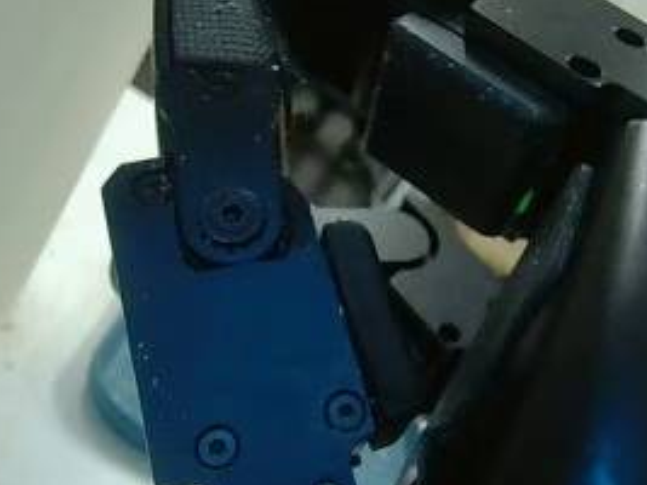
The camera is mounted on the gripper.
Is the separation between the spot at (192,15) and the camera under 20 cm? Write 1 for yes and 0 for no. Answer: 1
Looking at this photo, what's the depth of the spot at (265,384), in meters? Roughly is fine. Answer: 0.08 m
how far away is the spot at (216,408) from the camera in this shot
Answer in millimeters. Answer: 80 mm
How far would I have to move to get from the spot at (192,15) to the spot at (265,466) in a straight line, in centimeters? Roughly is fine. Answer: 5 cm
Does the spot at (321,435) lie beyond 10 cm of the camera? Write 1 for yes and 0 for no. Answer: 0
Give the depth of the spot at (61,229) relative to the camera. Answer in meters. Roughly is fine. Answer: 0.38 m
